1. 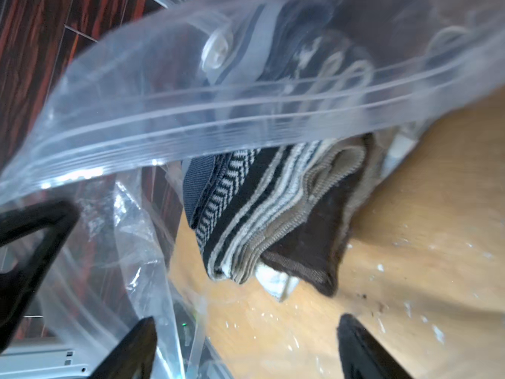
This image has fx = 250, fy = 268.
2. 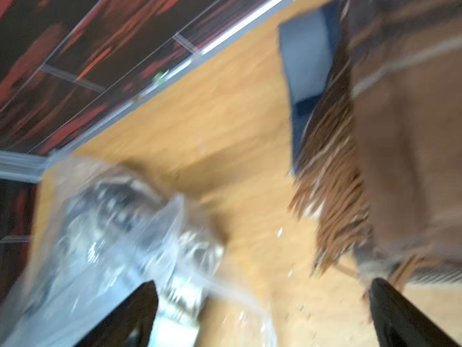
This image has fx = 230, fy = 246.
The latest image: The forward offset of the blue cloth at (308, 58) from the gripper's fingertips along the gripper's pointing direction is 23.2 centimetres.
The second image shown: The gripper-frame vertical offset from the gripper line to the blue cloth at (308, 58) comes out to 7.3 centimetres up.
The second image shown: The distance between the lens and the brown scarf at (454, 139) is 14.6 centimetres.
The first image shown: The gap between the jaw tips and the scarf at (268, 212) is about 13.7 centimetres.
